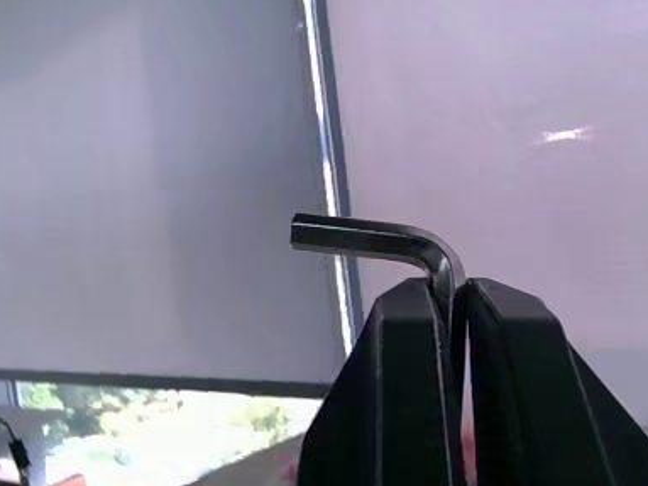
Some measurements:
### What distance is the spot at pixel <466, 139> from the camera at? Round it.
roughly 79 cm

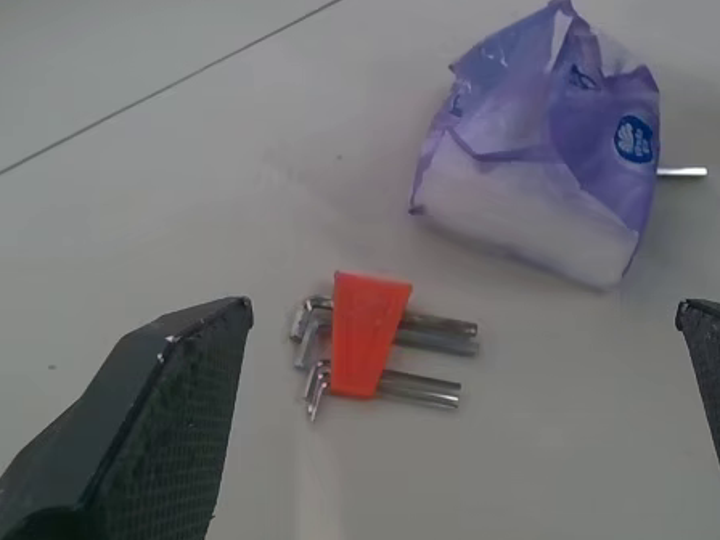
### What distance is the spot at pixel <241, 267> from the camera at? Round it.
roughly 24 cm

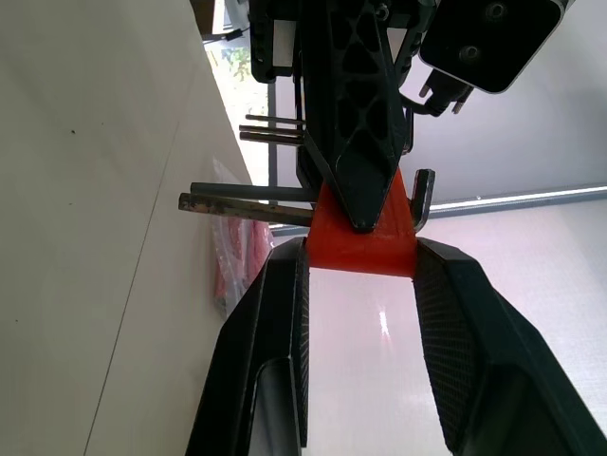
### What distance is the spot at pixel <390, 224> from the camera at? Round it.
roughly 10 cm

